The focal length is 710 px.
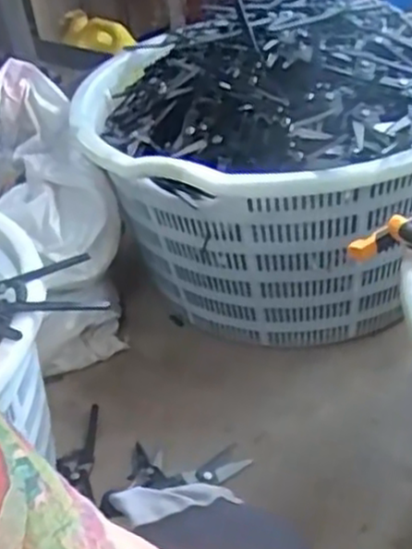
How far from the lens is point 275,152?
923 mm

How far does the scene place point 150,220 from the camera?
3.371ft

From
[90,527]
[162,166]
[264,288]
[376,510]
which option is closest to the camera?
[90,527]

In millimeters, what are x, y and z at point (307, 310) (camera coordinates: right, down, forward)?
(144, 51, 1013)

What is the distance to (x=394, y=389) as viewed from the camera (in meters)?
0.97

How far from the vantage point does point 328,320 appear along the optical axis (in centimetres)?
103.3

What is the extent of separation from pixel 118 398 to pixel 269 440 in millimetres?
241

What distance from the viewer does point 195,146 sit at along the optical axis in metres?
0.98

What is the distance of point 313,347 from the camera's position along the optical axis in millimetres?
1077

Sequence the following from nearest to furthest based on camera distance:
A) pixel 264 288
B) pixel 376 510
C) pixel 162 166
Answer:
pixel 376 510
pixel 162 166
pixel 264 288

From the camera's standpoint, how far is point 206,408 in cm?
101.3

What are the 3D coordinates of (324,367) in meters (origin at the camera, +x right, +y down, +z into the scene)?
(0.174, 0.135, 1.029)

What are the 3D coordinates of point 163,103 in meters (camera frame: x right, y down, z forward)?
(-0.061, -0.246, 1.088)

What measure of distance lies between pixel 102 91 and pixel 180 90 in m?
0.22

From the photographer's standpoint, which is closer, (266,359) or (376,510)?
(376,510)

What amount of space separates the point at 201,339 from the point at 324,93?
1.370ft

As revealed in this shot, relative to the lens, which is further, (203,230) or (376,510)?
(203,230)

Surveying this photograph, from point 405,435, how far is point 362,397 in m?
0.09

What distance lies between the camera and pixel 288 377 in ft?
3.38

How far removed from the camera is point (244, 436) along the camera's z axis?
3.146 ft

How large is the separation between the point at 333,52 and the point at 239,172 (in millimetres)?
254

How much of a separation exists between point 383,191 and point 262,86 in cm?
21.3

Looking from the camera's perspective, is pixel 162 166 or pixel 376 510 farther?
pixel 162 166
